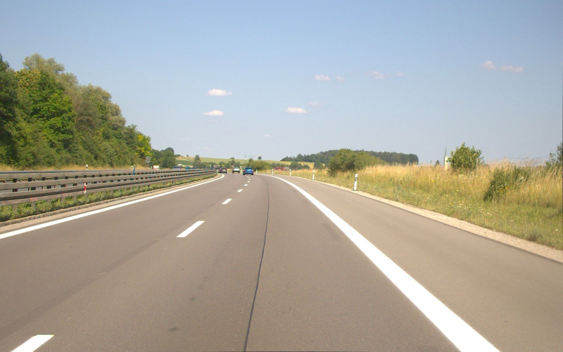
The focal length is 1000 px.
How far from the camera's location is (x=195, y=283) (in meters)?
12.7

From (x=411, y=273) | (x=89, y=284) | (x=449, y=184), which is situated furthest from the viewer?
(x=449, y=184)

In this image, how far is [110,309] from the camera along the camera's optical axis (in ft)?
34.2

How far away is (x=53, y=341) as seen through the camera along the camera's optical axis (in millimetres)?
8581

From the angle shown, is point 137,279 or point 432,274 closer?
point 137,279

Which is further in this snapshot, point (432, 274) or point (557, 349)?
point (432, 274)

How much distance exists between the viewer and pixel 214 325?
372 inches

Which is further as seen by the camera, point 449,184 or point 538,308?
point 449,184

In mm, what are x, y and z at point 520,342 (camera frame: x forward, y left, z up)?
(8582, -2059, -1440)

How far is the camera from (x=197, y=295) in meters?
11.6

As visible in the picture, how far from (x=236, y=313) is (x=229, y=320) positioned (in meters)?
0.53

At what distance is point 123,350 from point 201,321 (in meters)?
1.69

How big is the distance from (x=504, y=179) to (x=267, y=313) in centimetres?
2632

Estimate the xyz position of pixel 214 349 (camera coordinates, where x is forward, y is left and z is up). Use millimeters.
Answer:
(8246, 532, -1444)

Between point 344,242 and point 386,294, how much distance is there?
24.7ft

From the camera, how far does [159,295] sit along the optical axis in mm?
11608

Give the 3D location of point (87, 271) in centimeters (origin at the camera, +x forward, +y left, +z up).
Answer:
(1411, 270, -138)

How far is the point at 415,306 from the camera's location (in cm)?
1083

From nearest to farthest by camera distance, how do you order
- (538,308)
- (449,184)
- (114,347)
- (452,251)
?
1. (114,347)
2. (538,308)
3. (452,251)
4. (449,184)

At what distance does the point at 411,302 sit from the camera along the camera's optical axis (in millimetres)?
11142

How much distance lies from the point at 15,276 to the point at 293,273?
3763 mm

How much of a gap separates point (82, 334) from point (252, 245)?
9.92 m

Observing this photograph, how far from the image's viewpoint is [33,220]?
85.7 feet
